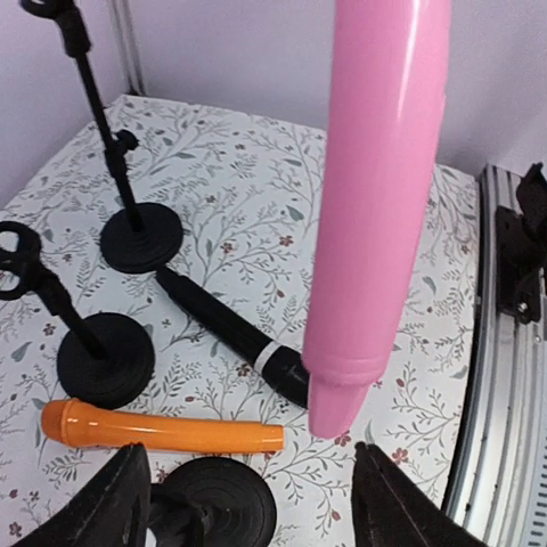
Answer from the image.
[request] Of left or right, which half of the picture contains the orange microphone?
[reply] Left.
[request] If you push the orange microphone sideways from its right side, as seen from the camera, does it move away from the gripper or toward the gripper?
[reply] Away from the gripper.
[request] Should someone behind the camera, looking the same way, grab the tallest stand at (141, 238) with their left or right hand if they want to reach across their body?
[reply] Right.
